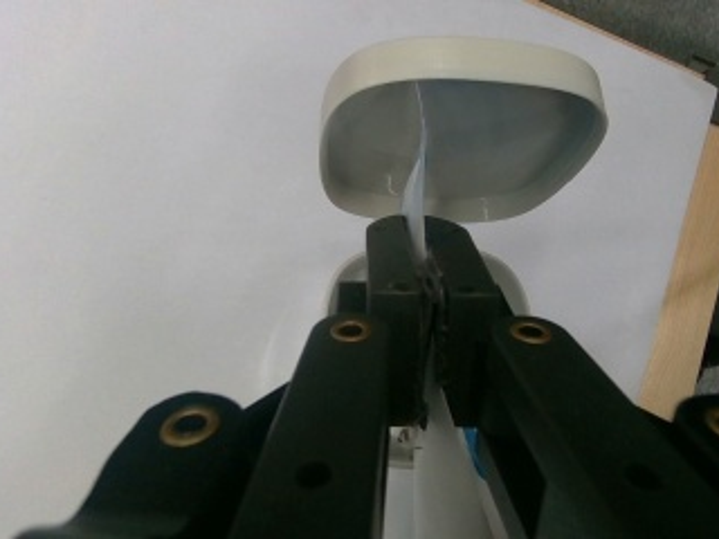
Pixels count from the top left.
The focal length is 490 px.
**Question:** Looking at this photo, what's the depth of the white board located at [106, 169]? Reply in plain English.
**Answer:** Seen from the camera, the white board located at [106, 169] lies at a depth of 28.3cm.

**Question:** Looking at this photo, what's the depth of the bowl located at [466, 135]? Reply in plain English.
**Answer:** Seen from the camera, the bowl located at [466, 135] lies at a depth of 13.2cm.

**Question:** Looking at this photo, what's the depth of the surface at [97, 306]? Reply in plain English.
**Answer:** Seen from the camera, the surface at [97, 306] lies at a depth of 26.2cm.

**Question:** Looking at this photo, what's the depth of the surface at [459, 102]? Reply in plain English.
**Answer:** Seen from the camera, the surface at [459, 102] lies at a depth of 12.2cm.

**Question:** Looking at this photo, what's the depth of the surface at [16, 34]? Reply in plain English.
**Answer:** Seen from the camera, the surface at [16, 34] lies at a depth of 30.2cm.

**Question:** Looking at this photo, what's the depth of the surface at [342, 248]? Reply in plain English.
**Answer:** Seen from the camera, the surface at [342, 248] lies at a depth of 28.0cm.

